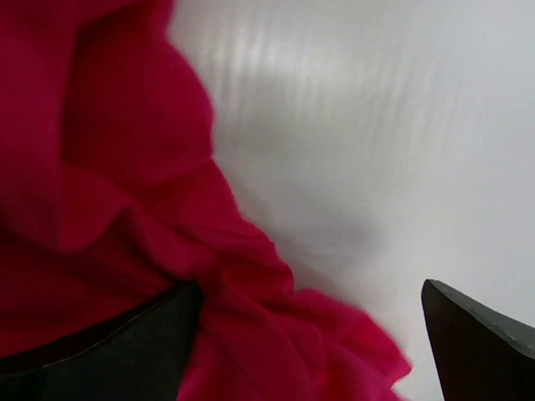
- To center the gripper on the fabric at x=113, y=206, go left or right? Use a full sentence.
- Relative to my fingers, the fabric is on my left.
